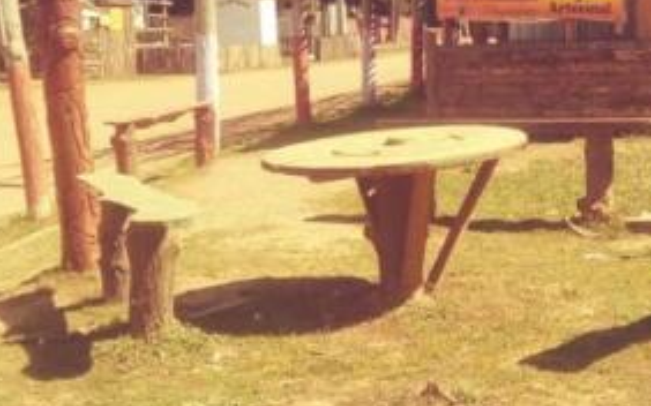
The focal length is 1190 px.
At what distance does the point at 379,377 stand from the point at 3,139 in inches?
584

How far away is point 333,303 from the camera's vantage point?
694 centimetres

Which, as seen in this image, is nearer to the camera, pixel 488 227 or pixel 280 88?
pixel 488 227

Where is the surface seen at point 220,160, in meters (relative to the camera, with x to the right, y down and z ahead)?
(-1.16, -0.48, 13.52)

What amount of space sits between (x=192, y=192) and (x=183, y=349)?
5289 millimetres

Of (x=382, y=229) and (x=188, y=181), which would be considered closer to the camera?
(x=382, y=229)

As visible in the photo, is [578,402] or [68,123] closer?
[578,402]

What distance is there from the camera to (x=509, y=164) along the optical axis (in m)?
11.8

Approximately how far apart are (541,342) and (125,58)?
3092cm

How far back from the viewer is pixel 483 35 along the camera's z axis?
60.1 ft

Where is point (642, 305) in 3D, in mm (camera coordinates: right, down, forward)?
(1731, 566, 6439)

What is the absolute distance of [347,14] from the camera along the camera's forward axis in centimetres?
5718

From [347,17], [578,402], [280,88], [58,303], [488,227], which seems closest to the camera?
[578,402]

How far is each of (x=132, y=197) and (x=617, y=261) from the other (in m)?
3.03

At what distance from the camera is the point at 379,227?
667cm

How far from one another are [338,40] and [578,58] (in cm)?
2940

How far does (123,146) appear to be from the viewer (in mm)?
9961

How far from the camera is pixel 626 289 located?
22.4ft

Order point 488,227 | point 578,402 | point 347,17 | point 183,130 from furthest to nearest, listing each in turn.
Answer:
point 347,17 → point 183,130 → point 488,227 → point 578,402

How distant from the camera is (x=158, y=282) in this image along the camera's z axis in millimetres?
6288

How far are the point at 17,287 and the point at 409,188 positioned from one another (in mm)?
2893

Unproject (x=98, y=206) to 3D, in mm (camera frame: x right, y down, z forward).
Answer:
(-1524, 13, 8340)

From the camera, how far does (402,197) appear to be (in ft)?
21.8
